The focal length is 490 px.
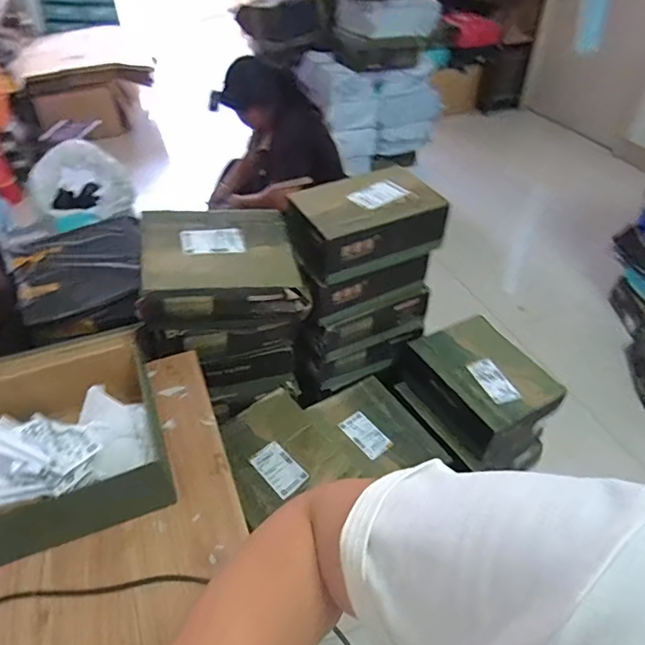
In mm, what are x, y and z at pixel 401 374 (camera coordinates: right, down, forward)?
(214, 143, 1365)

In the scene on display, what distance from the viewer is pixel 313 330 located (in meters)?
1.212

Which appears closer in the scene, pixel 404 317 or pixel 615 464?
pixel 404 317

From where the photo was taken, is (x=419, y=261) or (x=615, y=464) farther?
(x=615, y=464)

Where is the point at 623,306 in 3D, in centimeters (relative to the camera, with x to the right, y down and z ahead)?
(122.6, -6.2, 210.1)

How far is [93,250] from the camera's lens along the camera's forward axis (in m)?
1.400

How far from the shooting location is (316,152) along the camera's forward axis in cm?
201.8

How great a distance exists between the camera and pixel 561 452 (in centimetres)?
189.0

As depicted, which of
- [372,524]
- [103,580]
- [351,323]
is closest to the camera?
[372,524]

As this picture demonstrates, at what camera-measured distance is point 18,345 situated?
3.942 ft

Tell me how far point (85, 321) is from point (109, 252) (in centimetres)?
23.2

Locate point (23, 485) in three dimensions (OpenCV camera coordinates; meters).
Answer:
(-0.406, 0.221, 0.643)

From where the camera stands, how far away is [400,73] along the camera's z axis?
91.01 inches

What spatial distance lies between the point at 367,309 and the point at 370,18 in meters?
1.503

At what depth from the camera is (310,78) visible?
239.1cm

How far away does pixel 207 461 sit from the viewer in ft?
2.680

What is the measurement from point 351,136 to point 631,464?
72.48 inches

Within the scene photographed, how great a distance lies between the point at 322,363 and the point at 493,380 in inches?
17.04

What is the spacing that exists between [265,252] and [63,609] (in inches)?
28.44

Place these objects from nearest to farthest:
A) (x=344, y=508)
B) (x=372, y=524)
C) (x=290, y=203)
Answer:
(x=372, y=524), (x=344, y=508), (x=290, y=203)

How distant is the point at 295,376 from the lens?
131.3 cm

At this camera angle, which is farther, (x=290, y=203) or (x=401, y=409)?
(x=401, y=409)

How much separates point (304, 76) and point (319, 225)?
1.644 metres
